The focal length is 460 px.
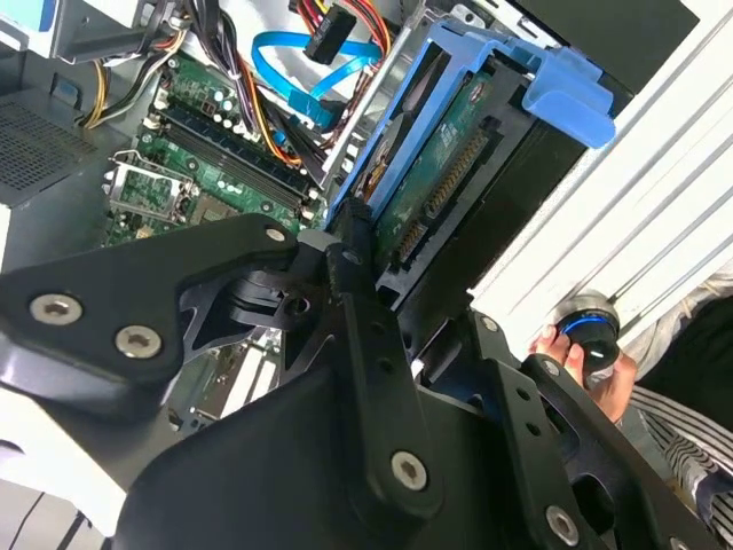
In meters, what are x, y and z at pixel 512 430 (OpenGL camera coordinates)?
(0.026, -0.028, -0.080)

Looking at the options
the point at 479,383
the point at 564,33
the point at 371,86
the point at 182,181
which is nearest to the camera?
the point at 479,383

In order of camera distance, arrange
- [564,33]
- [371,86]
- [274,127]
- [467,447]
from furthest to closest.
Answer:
[274,127], [371,86], [564,33], [467,447]

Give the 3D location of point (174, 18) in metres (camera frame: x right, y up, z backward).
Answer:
(-0.133, 0.178, -0.315)

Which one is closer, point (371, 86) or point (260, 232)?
point (260, 232)

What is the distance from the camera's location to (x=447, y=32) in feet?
0.49

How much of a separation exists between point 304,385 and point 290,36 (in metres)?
0.23

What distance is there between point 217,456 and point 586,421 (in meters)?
0.08

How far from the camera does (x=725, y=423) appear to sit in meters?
0.67

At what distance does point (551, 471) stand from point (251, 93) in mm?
310

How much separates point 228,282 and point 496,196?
0.07 meters

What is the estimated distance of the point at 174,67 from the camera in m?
0.36

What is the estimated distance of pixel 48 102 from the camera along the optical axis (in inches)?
15.05

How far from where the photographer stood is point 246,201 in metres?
0.42

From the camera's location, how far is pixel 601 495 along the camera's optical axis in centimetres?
9.2

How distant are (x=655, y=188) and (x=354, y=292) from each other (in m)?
0.41

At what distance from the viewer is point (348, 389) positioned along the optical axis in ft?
0.24

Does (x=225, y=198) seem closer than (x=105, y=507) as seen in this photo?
No

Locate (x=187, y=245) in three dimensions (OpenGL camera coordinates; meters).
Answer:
(-0.036, 0.005, -0.091)

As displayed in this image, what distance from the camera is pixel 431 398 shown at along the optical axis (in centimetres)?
8.8

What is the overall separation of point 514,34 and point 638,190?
0.27m

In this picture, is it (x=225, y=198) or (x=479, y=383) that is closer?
(x=479, y=383)

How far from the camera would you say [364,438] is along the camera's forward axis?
0.210 ft
